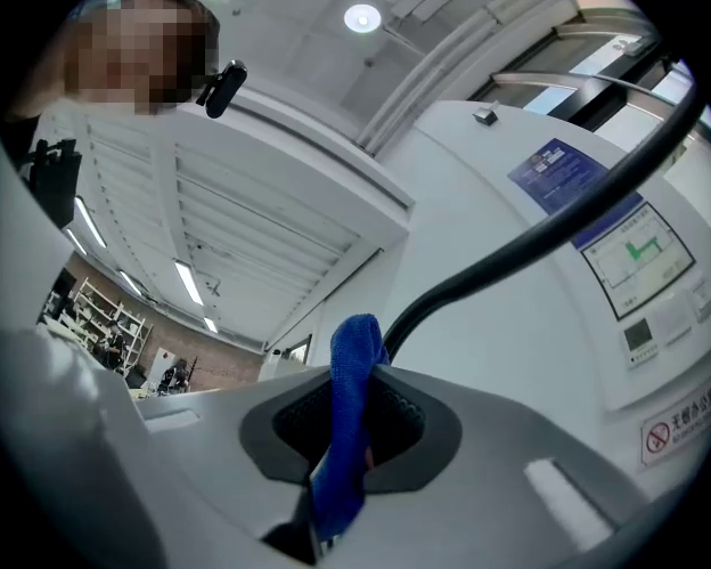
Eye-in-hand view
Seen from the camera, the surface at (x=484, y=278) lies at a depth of 12 cm.
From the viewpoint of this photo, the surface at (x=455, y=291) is 14 cm away.
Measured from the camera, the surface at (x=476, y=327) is 49 cm away.
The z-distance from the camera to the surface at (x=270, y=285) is 224 cm.
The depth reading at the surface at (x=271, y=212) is 131 cm.
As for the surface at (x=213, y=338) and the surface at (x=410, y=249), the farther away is the surface at (x=213, y=338).
